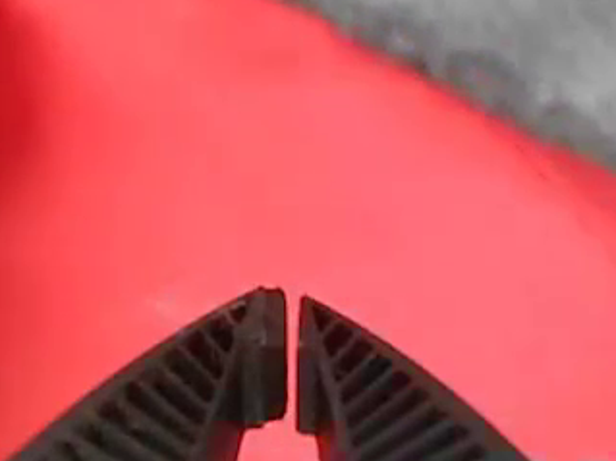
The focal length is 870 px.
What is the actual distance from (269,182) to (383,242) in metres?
0.030

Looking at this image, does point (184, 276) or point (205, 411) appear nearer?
point (205, 411)

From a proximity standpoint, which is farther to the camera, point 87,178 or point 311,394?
point 87,178

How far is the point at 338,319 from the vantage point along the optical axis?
12.8 centimetres

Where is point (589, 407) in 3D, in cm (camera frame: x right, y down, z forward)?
(6.9, 4.3, 21.4)

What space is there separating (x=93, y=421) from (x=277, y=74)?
10.4 centimetres

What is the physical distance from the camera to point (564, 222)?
0.196 meters

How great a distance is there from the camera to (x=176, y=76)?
7.43 inches

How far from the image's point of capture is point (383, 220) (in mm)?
199

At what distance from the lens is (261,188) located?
0.198m

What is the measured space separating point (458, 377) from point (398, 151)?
60 millimetres

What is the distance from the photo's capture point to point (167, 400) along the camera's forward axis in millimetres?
111

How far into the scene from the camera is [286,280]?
8.10 inches

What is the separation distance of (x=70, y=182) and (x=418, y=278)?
0.272 ft

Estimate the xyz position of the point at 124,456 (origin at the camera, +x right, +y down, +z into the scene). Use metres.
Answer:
(-0.020, 0.024, 0.098)

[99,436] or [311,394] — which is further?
[311,394]

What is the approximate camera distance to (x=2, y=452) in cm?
22.7
